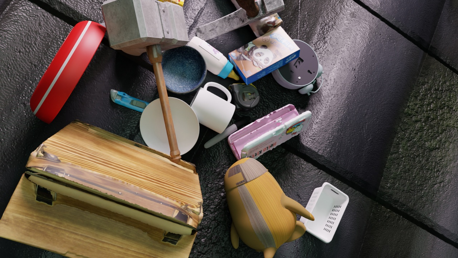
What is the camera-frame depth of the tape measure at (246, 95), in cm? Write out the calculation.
Edges: (232, 96), (260, 96)
Actual span across the view ≈ 6.8 cm
Span in pixels = 260 - 232 = 28 px
Focal length ≈ 330 px
Depth = focal length · actual span / span in pixels = 330 · 6.8 / 28 = 80.1 cm
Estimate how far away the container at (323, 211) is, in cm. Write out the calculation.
Edges: (335, 187), (313, 235)
Actual span across the view ≈ 13.2 cm
Span in pixels = √((335 - 313)² + (235 - 187)²) = 53 px
Depth = focal length · actual span / span in pixels = 330 · 13.2 / 53 = 82.2 cm
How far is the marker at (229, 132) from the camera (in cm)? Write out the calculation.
Edges: (204, 147), (250, 117)
Actual span across the view ≈ 13.3 cm
Span in pixels = √((250 - 204)² + (147 - 117)²) = 55 px
Depth = focal length · actual span / span in pixels = 330 · 13.3 / 55 = 79.8 cm
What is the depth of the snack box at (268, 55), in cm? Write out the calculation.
Edges: (236, 70), (293, 40)
Actual span across the view ≈ 15.6 cm
Span in pixels = √((293 - 236)² + (70 - 40)²) = 64 px
Depth = focal length · actual span / span in pixels = 330 · 15.6 / 64 = 80.4 cm
